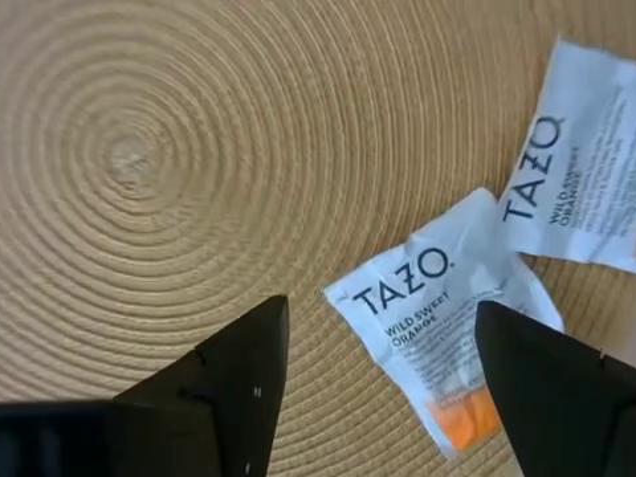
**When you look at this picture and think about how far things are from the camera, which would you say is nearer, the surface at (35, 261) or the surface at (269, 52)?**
surface at (269, 52)

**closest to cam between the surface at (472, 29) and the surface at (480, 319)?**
surface at (480, 319)

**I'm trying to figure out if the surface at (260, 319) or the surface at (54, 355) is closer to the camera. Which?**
surface at (260, 319)

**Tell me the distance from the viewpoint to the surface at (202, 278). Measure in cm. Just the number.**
15.6

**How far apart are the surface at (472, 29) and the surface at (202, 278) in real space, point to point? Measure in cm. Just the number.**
12.2

